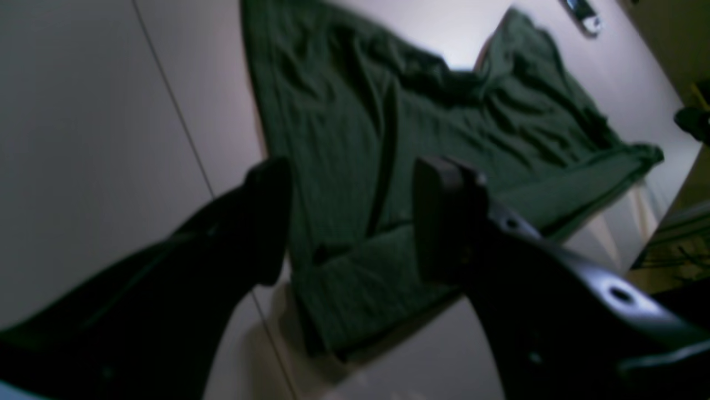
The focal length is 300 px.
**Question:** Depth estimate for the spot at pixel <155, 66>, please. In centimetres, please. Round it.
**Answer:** 23 centimetres

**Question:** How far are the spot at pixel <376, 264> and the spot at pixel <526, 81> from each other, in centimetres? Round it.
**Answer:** 39 centimetres

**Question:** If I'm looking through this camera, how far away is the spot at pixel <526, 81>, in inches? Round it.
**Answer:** 18 inches

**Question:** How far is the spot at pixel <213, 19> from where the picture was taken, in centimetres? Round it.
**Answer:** 27 centimetres

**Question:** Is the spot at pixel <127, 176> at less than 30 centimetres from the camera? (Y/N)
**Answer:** Y

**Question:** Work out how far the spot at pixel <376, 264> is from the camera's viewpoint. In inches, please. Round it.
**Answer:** 9 inches

